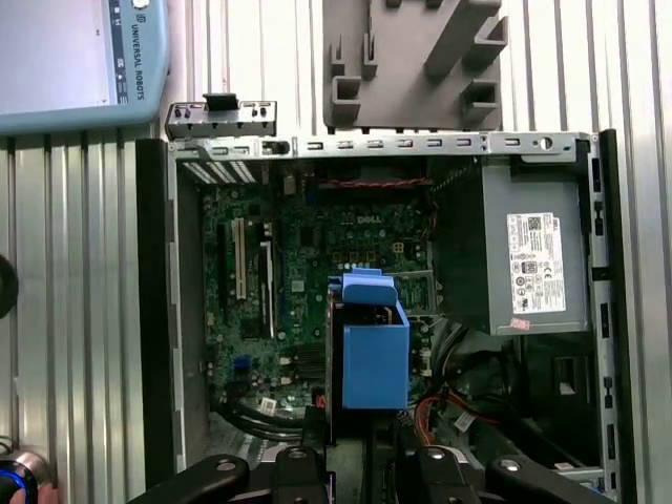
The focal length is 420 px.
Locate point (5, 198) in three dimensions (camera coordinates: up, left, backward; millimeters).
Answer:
(64, 366, -455)

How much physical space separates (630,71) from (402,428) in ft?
1.87

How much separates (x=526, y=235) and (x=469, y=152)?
0.08 meters

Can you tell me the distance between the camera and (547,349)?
1.373 ft

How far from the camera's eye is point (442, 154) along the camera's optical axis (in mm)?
305

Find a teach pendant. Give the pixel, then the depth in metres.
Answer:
(62, 54), 0.436 metres

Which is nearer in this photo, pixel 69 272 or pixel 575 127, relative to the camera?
pixel 69 272

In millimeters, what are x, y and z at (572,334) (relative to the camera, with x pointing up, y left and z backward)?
(-63, -192, -334)

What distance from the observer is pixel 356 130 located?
1.565ft

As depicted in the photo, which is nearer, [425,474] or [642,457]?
[425,474]

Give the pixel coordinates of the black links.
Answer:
(221, 477)

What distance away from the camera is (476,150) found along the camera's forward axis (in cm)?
30.7

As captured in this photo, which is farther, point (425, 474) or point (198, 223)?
point (198, 223)

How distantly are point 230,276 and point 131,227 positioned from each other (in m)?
0.13

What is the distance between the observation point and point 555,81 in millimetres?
492

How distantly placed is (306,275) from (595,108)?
40.0cm

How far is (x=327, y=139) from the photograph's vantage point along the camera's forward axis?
0.992ft

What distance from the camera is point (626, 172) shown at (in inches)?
19.37

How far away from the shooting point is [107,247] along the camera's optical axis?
1.502 ft
